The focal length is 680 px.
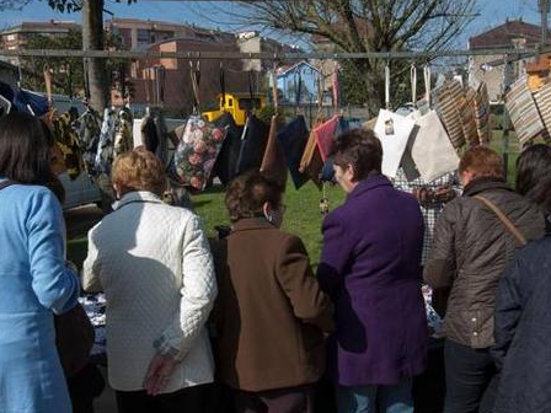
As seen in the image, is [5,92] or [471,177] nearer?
[471,177]

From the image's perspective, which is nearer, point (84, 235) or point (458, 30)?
point (84, 235)

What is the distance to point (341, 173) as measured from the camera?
2.88 meters

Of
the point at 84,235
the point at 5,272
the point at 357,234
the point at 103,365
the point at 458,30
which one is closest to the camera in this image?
the point at 5,272

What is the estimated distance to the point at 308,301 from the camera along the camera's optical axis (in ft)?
8.39

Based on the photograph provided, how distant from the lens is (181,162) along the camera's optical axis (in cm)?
414

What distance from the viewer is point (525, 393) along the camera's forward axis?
2.31 meters

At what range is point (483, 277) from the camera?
2.75 meters

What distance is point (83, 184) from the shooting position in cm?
1131

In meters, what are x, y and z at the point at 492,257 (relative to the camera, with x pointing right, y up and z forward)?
(0.88, -0.21, 2.74)

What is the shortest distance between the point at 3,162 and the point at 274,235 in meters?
1.01

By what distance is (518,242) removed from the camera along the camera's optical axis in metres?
2.73

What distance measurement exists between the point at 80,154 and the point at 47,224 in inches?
94.1

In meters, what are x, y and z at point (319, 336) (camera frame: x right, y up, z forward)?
(0.18, -0.53, 2.78)

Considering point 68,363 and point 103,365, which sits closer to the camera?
point 68,363

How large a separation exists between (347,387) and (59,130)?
264 cm

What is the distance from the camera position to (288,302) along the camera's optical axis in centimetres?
264

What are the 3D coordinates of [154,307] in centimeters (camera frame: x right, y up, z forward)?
(-47, -39, 265)

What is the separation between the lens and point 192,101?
16.5 feet

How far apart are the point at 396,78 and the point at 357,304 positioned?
278 inches

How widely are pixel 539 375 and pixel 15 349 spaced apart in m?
1.77

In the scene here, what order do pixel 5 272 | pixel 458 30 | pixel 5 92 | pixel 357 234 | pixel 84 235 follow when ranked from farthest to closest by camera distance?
1. pixel 458 30
2. pixel 84 235
3. pixel 5 92
4. pixel 357 234
5. pixel 5 272

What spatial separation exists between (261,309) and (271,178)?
0.53 metres
